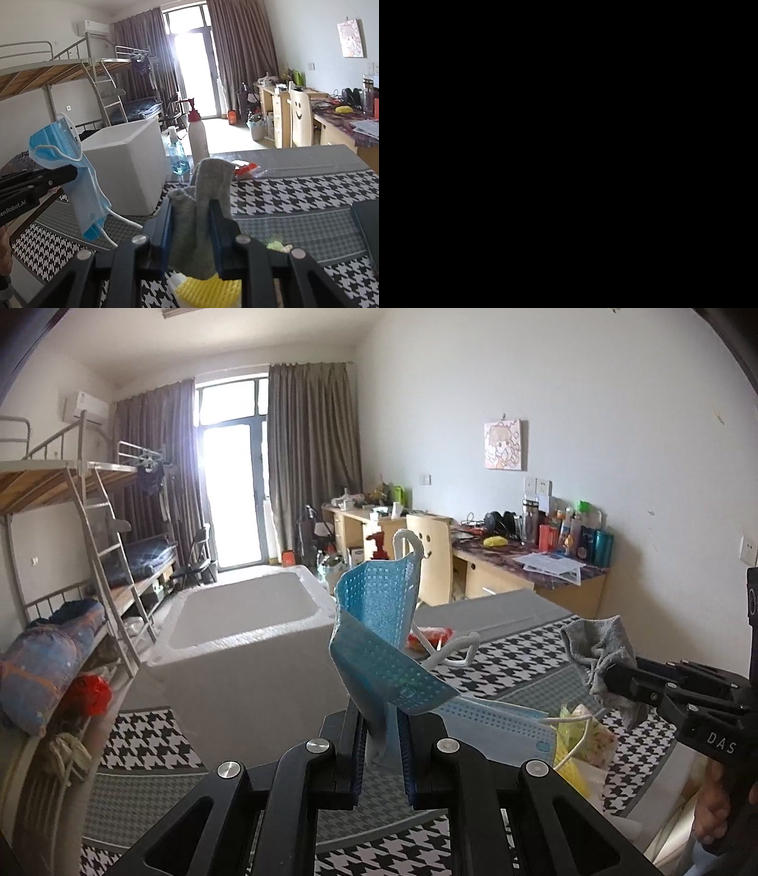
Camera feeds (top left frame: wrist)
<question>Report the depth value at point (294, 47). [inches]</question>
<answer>Approx. 74.6 in</answer>
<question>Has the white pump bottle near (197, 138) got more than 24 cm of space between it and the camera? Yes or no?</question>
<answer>Yes</answer>
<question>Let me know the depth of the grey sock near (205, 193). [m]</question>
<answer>Approx. 0.111 m</answer>
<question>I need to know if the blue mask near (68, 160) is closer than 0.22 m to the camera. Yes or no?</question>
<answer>Yes</answer>
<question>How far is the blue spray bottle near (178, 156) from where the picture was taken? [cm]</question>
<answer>Approx. 46.3 cm</answer>
